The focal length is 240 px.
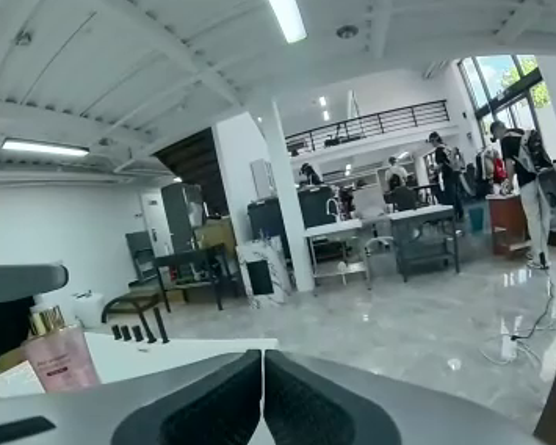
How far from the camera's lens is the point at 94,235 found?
369.0 cm

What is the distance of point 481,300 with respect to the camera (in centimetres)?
165.9

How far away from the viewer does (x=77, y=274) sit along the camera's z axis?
10.560 feet

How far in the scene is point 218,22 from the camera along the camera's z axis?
1766 millimetres

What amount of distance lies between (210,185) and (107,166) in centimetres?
212.3

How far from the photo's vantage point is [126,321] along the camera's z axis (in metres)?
3.06

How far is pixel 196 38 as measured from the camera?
188.5 cm

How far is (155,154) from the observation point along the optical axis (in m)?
4.02

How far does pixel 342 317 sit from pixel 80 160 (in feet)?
15.50

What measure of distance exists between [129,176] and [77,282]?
228.7cm

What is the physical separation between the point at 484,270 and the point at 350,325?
179.0cm

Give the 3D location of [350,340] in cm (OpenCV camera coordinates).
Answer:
(57.1, 91.8, 168.4)

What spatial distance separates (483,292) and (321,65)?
3.17 m

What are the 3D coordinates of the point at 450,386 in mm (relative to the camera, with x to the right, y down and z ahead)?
(945, 868, 952)

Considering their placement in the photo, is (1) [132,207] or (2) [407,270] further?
(1) [132,207]

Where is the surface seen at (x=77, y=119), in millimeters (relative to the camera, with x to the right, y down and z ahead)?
(-2534, -1350, 2312)

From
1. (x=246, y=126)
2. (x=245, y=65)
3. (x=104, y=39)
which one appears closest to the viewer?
(x=104, y=39)

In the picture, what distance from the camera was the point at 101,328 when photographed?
2.82m

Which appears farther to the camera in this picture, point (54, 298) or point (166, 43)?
point (54, 298)

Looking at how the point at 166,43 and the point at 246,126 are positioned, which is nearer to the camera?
the point at 166,43

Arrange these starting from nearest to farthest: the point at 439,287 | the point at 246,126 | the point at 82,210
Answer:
the point at 439,287
the point at 82,210
the point at 246,126

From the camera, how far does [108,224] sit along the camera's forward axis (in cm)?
401.9

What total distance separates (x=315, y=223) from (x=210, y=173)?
231.5 centimetres
